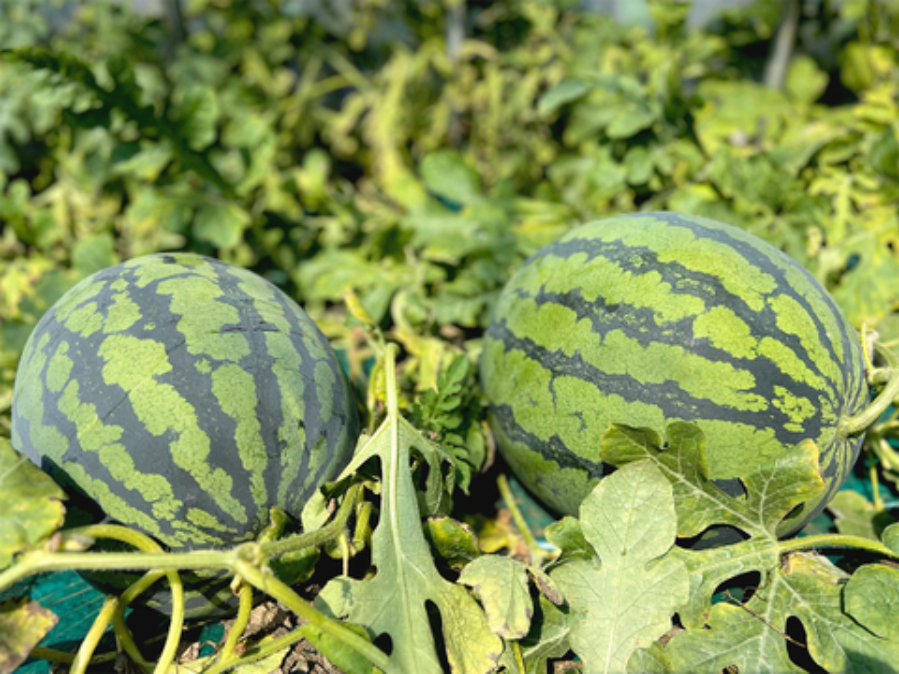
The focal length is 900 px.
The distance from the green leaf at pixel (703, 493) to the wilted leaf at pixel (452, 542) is 14.8 cm.
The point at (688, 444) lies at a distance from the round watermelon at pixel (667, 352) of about 5.6 cm.
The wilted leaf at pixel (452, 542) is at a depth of 52.6 cm.
